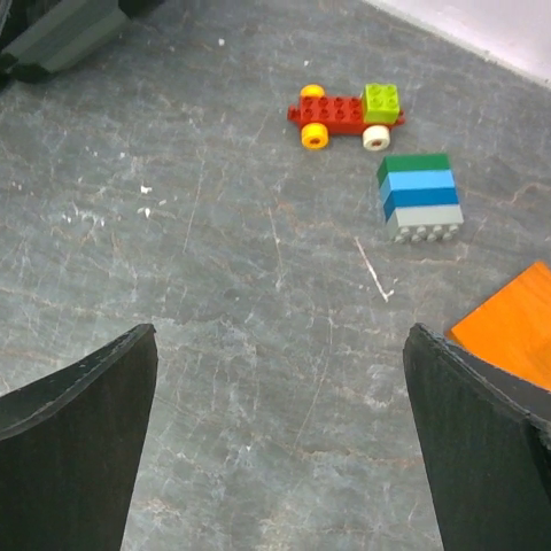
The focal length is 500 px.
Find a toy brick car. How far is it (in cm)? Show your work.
Location: (367, 115)
Endpoints: (287, 117), (403, 117)
Span in the image = 403 - 287 = 116 px
Physical span: about 11.6 cm
Depth = focal length * physical span / span in the image = 500 * 11.6 / 116 = 50.0 cm
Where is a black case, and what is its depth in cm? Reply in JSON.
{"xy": [39, 35], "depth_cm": 41.0}
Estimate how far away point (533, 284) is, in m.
0.46
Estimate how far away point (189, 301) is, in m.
0.45
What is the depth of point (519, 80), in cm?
57.0
